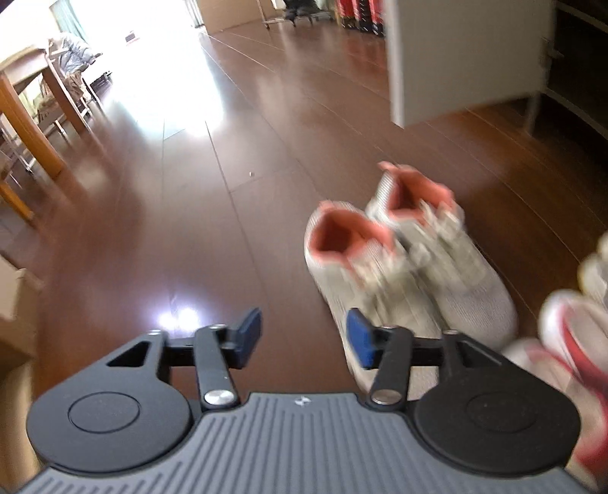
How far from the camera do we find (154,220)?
0.451m

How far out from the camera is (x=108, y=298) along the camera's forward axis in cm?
37.6

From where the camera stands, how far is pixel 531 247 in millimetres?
270

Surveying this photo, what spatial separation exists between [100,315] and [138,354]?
0.397 m

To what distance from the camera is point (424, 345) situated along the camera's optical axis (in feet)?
0.281

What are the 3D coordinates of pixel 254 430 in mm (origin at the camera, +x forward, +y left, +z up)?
(50, 11, -38)

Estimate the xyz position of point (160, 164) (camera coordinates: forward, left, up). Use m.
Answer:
(0.563, 0.328, 0.192)

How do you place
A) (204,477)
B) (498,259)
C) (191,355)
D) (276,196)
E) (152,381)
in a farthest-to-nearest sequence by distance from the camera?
1. (276,196)
2. (498,259)
3. (191,355)
4. (152,381)
5. (204,477)

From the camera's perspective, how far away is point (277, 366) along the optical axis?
0.269 metres

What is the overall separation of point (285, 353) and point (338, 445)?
241 mm

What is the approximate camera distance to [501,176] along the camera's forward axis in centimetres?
34.4

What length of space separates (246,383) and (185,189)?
363 mm

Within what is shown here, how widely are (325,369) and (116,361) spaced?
21.9cm

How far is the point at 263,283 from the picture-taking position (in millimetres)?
329

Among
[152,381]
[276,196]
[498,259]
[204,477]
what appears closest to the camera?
[204,477]

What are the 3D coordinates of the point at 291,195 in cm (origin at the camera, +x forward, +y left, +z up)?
(40.2, 1.9, 7.8)

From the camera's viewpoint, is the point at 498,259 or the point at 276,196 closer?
the point at 498,259

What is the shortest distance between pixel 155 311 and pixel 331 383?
0.251m

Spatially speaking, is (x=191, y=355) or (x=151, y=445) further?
(x=191, y=355)

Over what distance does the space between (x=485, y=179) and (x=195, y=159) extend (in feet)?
1.730

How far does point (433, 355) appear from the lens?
83 millimetres

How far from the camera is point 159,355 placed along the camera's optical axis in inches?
2.96
